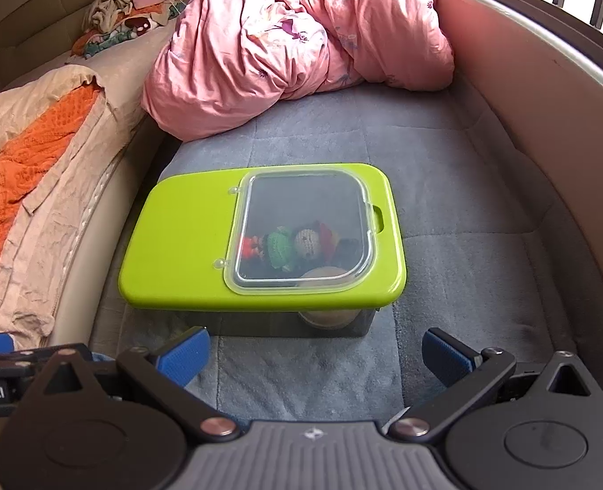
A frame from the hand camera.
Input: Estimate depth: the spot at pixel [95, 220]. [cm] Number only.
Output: 87.4
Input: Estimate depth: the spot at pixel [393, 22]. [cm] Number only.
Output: 66.5
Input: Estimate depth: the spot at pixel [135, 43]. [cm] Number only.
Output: 116.9
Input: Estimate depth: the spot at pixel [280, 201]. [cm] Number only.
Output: 45.0
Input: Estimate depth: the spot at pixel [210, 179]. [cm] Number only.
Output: 49.1
